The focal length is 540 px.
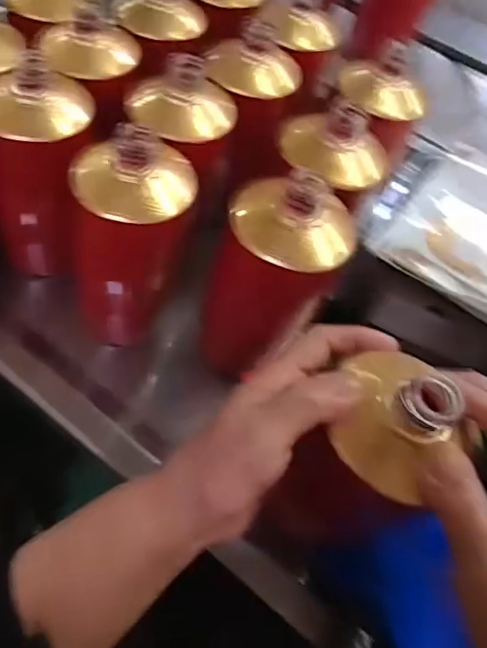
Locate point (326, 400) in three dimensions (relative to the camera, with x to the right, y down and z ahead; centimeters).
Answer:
(3.8, 3.5, 27.9)

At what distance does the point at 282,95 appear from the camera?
17.05 inches

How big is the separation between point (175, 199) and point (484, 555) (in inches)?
9.65

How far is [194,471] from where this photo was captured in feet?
0.88

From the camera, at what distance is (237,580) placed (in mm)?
403

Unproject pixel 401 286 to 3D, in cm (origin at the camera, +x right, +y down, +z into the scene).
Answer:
(14.1, -3.8, 51.3)

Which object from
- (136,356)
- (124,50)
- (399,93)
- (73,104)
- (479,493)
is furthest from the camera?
(136,356)

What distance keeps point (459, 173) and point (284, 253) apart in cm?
32.6

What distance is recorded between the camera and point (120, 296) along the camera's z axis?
413 mm

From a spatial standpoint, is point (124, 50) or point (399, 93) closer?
point (124, 50)

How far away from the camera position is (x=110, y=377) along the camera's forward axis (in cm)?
49.7

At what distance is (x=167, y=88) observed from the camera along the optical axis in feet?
1.19

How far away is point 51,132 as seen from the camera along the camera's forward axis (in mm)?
359

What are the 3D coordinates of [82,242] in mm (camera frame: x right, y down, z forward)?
(-119, -61, 377)

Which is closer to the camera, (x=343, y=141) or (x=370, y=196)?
(x=343, y=141)

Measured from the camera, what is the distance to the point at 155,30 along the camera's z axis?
1.453ft

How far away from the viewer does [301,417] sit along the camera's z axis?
272 millimetres

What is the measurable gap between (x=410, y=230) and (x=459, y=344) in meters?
0.11

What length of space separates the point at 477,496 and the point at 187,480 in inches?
5.12

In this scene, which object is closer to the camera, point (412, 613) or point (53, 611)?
point (53, 611)

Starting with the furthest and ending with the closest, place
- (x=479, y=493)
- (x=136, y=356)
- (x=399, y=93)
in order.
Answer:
1. (x=136, y=356)
2. (x=399, y=93)
3. (x=479, y=493)

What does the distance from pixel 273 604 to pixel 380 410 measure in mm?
195

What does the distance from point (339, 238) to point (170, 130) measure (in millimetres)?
148
